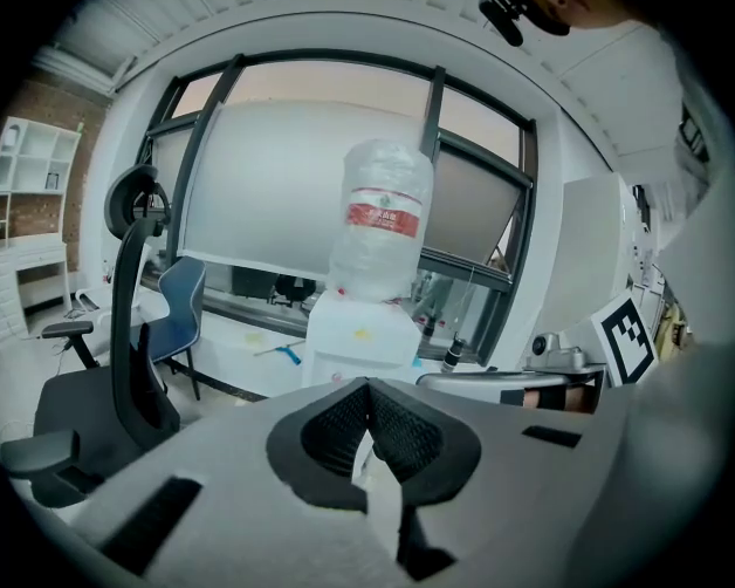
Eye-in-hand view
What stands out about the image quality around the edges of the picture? Dark, curved and distorted, like a fisheye view.
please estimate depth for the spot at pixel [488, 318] Somewhere near 133.8 centimeters.
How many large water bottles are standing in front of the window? There is one large water bottle in front of the window.
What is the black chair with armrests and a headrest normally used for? It is normally used for sitting on, such as when working at a desk.
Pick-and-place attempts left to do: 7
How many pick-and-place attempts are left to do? 7 attempts.
